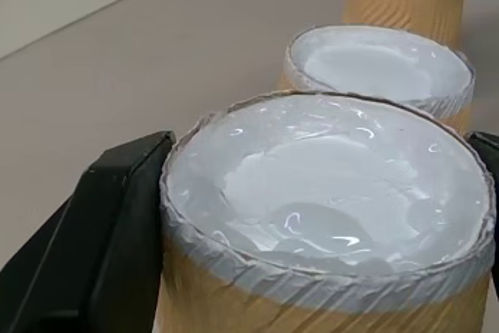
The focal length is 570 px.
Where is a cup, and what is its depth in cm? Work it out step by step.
Pixel: (331, 216)
Endpoints: (164, 271), (488, 278)
Apparent span = √((488 - 164)² + (278 - 271)²) = 324 px
Real span ≈ 4.8 cm
Distance from the camera = focal length × real span / apparent span = 570 × 4.8 / 324 = 8.4 cm
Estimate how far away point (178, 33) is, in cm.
36.7
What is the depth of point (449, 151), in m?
0.094
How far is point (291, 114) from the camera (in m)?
0.106
